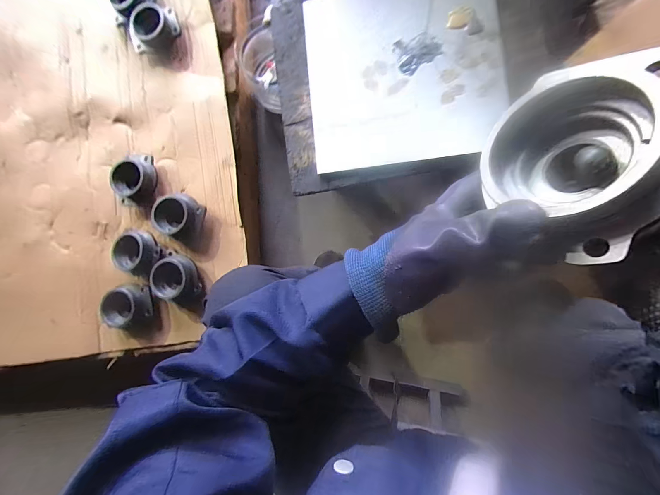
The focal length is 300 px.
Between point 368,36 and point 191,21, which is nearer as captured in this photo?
point 368,36

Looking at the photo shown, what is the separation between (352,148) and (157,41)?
0.58 meters

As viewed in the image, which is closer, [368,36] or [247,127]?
[368,36]

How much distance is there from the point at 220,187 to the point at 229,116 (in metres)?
0.16

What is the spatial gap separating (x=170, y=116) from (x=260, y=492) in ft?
2.60

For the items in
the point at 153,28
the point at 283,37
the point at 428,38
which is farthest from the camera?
the point at 153,28

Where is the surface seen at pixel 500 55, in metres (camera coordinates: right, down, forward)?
(0.260, -0.292, 0.461)

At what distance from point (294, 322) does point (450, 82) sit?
449 mm

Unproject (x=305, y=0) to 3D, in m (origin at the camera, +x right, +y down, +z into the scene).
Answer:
(-0.042, -0.427, 0.524)

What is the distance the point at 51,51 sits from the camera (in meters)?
0.79

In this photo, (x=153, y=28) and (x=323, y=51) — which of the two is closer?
(x=323, y=51)

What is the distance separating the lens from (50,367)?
757 mm

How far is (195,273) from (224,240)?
97mm

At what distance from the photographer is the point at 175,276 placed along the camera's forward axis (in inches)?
26.45

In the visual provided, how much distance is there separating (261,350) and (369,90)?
43.9 centimetres

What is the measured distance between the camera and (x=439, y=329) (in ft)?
2.36

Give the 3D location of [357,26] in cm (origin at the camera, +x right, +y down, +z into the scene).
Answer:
(4.5, -36.4, 50.0)

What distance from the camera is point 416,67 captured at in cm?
48.3

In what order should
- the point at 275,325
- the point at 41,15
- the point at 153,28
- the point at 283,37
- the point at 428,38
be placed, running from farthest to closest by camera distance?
1. the point at 41,15
2. the point at 153,28
3. the point at 283,37
4. the point at 428,38
5. the point at 275,325

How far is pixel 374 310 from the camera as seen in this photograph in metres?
0.22

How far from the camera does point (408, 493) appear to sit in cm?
19.6

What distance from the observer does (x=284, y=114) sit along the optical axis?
519 millimetres

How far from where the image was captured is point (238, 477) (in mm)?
204
